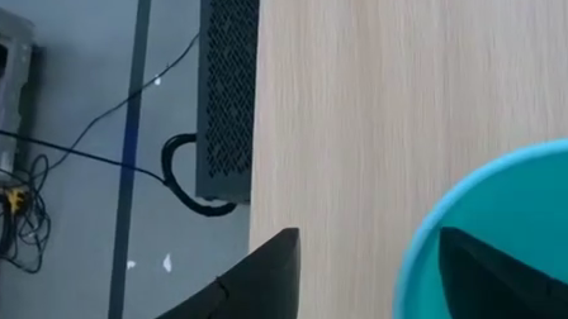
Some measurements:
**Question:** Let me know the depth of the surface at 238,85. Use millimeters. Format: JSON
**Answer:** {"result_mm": 786}

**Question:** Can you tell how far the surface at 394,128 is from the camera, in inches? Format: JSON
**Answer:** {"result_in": 7.7}

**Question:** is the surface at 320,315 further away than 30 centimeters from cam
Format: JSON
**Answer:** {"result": false}

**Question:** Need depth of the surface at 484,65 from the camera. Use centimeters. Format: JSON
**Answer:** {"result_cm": 18.2}

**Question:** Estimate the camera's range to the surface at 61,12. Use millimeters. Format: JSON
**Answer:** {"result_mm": 2031}

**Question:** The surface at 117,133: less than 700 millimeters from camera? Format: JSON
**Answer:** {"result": false}

